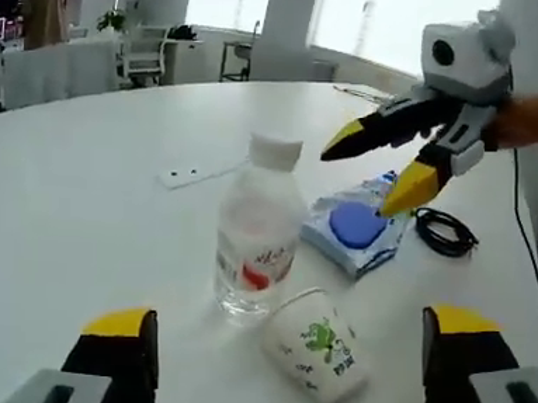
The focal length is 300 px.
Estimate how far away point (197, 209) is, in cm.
38.4
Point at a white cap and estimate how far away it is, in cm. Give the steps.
Position in the image: (271, 153)
Edge pixels: (248, 148), (298, 157)
Span in the image = sqrt((298 - 248)^2 + (157 - 148)^2) = 51 px
Actual span: about 3.1 cm
Distance = focal length * actual span / span in the image = 300 * 3.1 / 51 = 18.2 cm
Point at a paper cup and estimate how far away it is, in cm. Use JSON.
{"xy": [308, 339], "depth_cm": 18.8}
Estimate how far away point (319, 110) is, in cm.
101.7
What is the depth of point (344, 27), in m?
2.569
